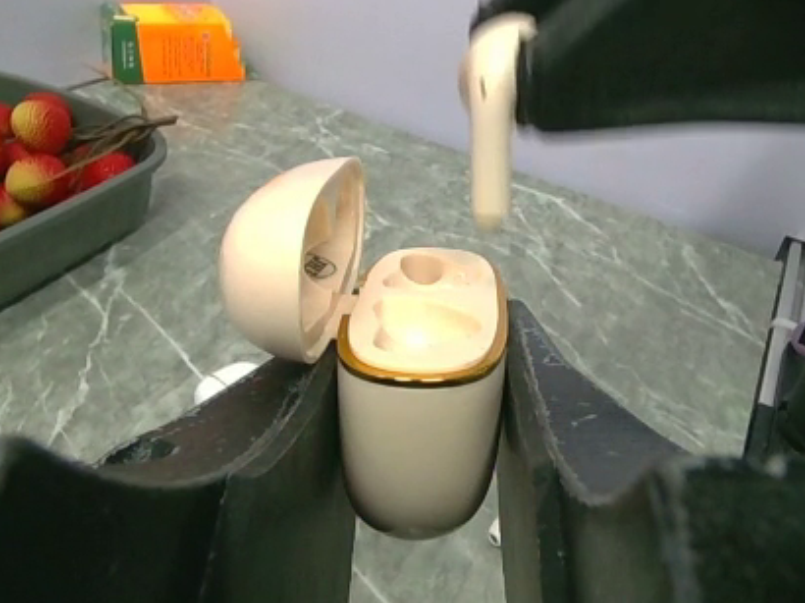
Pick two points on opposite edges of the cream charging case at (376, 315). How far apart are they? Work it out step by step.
Physical size ~ 5.1 cm
Endpoints: (283, 173), (488, 485)
Size in pixels = sqrt((488 - 283)**2 + (485 - 173)**2) = 373 px
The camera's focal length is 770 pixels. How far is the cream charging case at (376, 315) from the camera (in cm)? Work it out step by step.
Depth = focal length * physical size / size in pixels = 770 * 5.1 / 373 = 10.5 cm
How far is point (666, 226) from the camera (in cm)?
73.4
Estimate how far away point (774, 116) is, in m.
0.117
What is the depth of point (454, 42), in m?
0.809
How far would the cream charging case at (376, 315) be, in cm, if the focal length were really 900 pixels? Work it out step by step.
Depth = focal length * physical size / size in pixels = 900 * 5.1 / 373 = 12.3 cm
